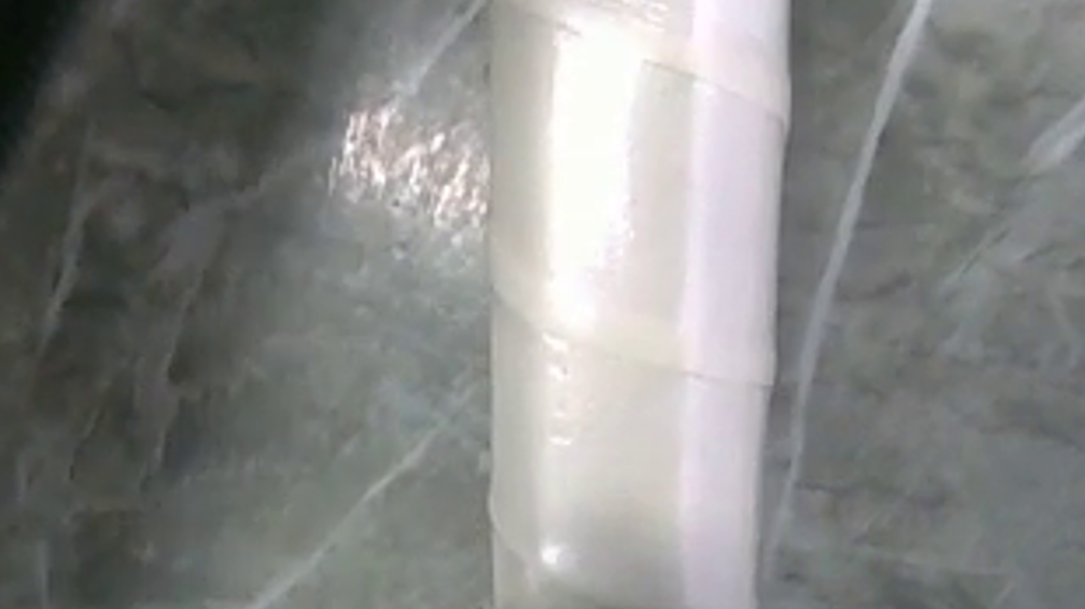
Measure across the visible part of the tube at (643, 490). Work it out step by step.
Physical size: about 2.5 cm
Endpoints: (490, 487), (756, 493)
Size in pixels = sqrt((756 - 490)^2 + (493 - 487)^2) = 266 px
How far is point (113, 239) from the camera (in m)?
0.153
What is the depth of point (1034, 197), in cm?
14.0
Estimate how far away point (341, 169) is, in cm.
14.8
